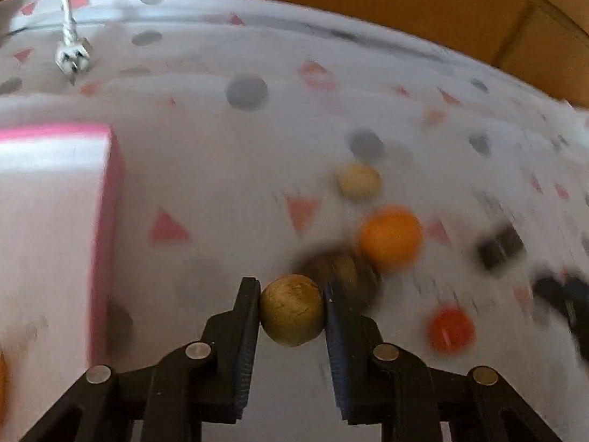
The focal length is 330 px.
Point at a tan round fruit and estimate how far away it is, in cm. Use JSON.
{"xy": [293, 310], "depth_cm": 10.1}
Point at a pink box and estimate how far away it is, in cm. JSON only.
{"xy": [107, 213], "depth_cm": 14.7}
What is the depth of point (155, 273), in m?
0.15
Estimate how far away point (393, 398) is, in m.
0.06
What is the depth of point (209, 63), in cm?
25.9
